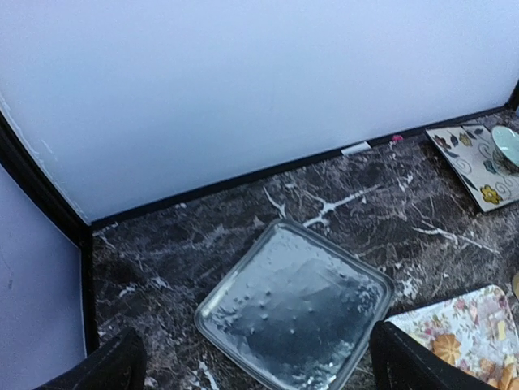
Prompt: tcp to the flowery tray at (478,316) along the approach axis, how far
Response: about 11.2 centimetres

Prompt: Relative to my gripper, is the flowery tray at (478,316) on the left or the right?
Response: right

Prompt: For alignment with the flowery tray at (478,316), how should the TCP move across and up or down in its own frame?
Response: right: 29.7 centimetres and down: 16.4 centimetres

